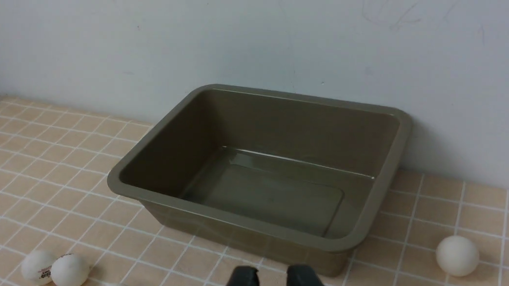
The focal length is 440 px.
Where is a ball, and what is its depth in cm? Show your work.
Position in the image: (456, 250)
Edge pixels: (457, 236), (457, 276)
Size in pixels = 276 - 236 = 40 px
Physical size ~ 4.0 cm
Distance from the camera = focal length * physical size / size in pixels = 440 * 4.0 / 40 = 44.0 cm
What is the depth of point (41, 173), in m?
0.689
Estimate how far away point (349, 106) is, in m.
0.538
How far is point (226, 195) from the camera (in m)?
0.593
